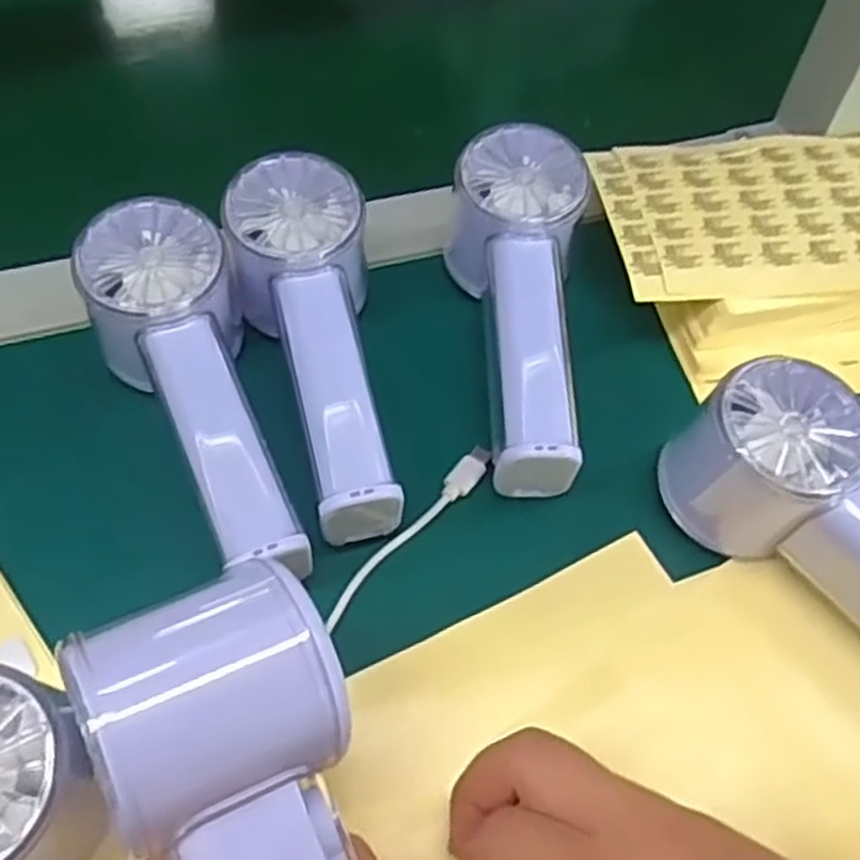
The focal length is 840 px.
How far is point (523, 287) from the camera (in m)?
0.322
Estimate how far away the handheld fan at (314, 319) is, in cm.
33.4
